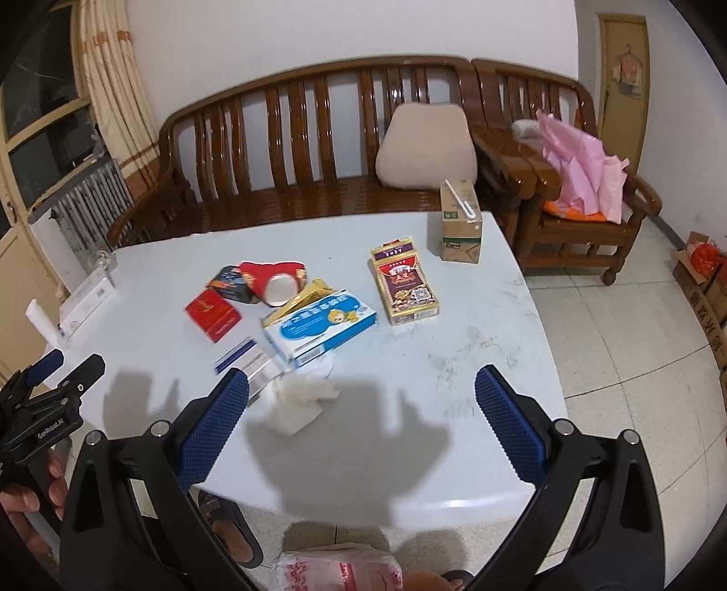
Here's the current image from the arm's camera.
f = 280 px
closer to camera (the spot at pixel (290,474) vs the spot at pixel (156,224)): the spot at pixel (290,474)
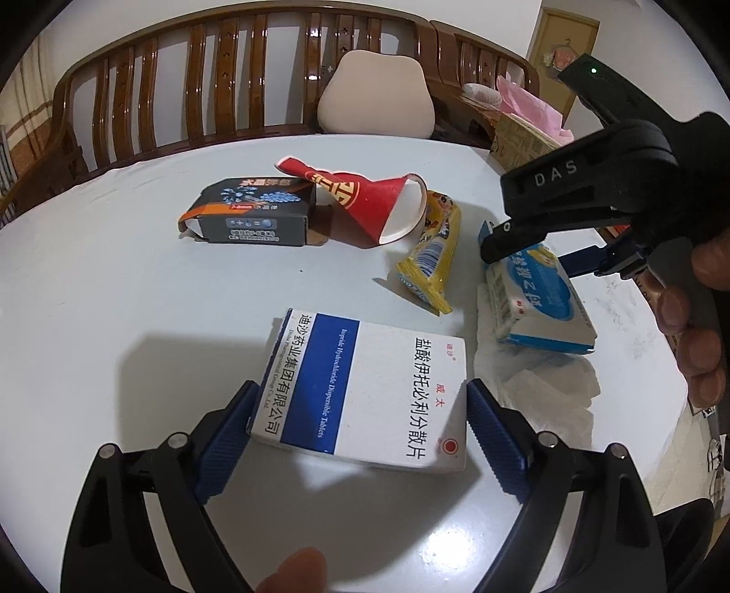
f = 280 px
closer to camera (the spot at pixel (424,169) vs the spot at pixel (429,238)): the spot at pixel (429,238)
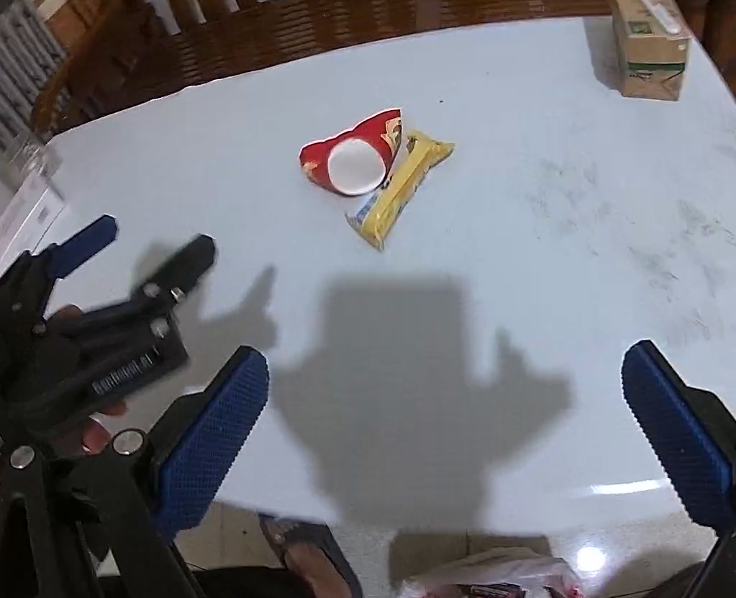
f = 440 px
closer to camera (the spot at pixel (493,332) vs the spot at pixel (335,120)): the spot at pixel (493,332)
